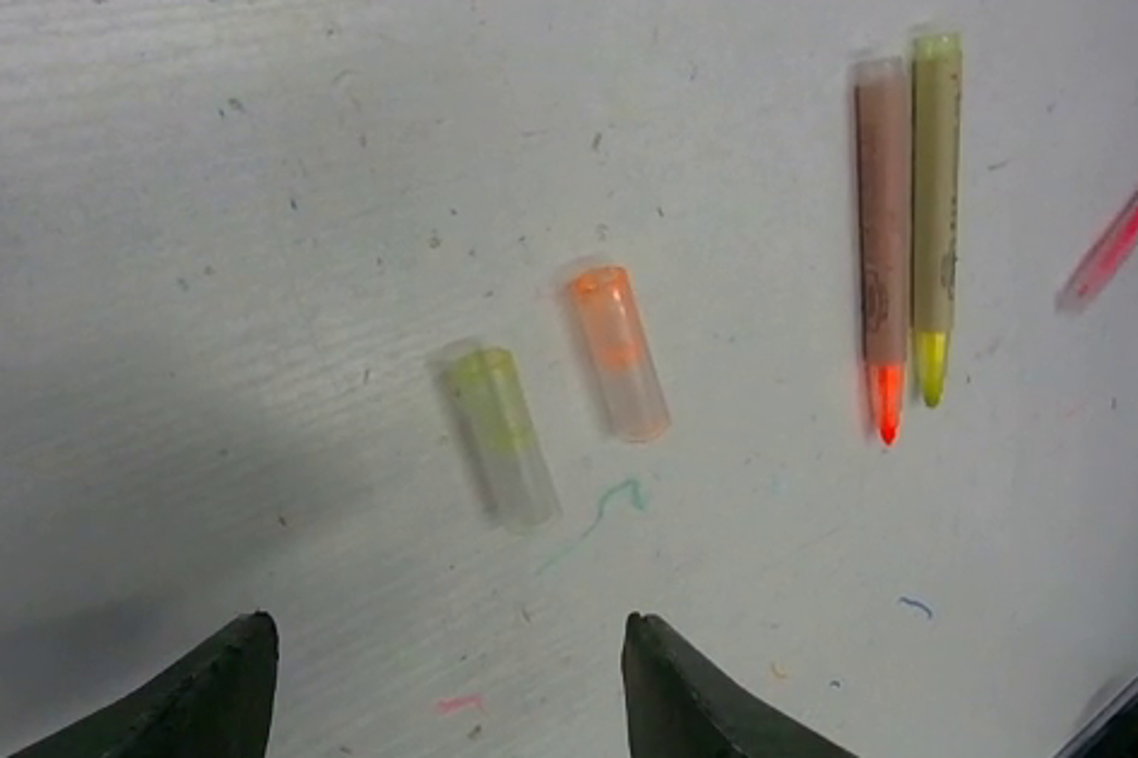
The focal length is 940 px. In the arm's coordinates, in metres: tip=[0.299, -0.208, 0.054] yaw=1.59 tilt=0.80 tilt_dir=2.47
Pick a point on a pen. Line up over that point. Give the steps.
Pen: at (937, 51)
Spot straight below the gripper: (342, 546)
Error right in the picture ≈ 0.173 m
Error up in the picture ≈ 0.108 m
Picture right, in the arm's axes = (cos(yaw), sin(yaw)) = (cos(1.59), sin(1.59)) = (-0.019, 1.000)
Picture up, in the arm's axes = (-sin(yaw), cos(yaw)) = (-1.000, -0.019)
Move = error right · picture right + error up · picture up = 0.173 · (-0.019, 1.000) + 0.108 · (-1.000, -0.019) = (-0.111, 0.171) m
Goal = tip + move = (0.299, -0.208) + (-0.111, 0.171) = (0.188, -0.037) m
Length of the move = √((-0.111)² + 0.171²) = 0.204 m
Lined up before the move (within 0.02 m)? 0.204 ≥ 0.02, so no
